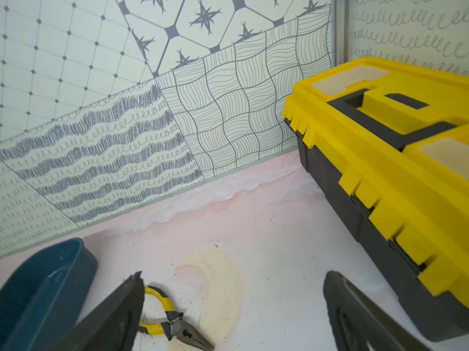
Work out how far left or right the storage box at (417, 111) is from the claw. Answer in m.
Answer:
right: 0.19 meters
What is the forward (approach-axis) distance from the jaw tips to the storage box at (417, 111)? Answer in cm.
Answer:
roughly 15 centimeters
